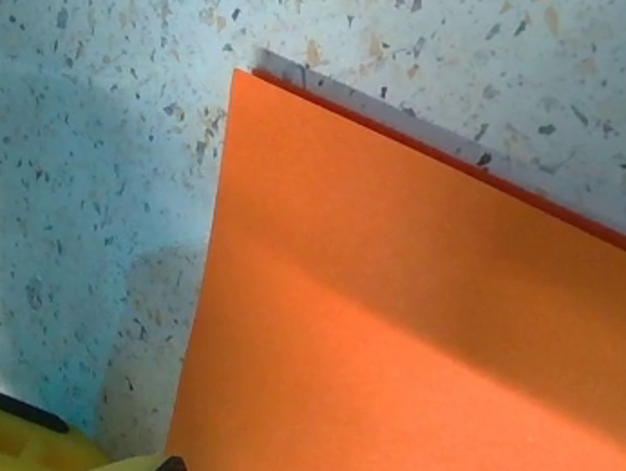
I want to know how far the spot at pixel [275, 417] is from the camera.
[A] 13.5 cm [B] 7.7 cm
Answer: A
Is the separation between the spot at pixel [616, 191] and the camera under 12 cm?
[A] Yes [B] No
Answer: A
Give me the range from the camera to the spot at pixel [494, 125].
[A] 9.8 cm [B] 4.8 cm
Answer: A
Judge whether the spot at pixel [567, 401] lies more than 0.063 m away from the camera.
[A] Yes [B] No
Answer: A
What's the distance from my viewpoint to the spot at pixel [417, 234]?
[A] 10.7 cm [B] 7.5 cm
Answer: A
